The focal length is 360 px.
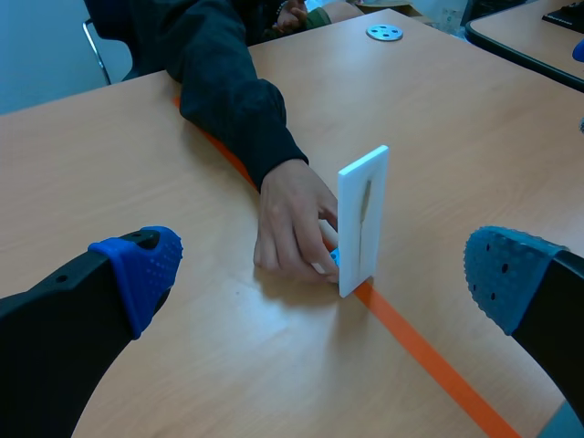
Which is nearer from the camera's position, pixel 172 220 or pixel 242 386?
pixel 242 386

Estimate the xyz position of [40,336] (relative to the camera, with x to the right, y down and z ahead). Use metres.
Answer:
(-0.047, 0.020, 0.066)

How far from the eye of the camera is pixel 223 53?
45.3 cm

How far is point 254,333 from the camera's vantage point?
0.32 meters

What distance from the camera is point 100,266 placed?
0.08 meters

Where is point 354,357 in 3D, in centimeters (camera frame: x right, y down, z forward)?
(5.1, 11.2, 30.6)

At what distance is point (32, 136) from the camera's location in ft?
1.57

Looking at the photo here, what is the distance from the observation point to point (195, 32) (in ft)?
1.61

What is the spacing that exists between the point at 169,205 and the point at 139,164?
0.285 feet

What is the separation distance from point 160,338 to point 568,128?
0.62 meters

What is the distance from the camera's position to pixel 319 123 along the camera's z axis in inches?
20.35

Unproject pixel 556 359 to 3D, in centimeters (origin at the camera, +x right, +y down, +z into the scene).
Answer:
(6.0, 3.1, 8.2)

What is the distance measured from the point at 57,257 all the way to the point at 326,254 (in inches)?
10.63

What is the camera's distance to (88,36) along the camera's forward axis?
32.68 inches

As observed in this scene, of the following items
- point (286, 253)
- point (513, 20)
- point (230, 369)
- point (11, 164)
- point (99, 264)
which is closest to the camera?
point (99, 264)

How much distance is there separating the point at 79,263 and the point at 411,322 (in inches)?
11.91

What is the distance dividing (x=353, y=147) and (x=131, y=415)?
0.39 meters

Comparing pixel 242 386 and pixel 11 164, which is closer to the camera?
pixel 242 386

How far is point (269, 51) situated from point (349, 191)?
0.51 metres

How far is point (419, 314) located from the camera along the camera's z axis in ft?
1.09

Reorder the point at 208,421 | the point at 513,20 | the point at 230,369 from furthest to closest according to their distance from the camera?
1. the point at 513,20
2. the point at 230,369
3. the point at 208,421

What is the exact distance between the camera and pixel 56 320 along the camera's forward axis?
6.9cm

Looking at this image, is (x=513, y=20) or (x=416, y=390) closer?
(x=416, y=390)
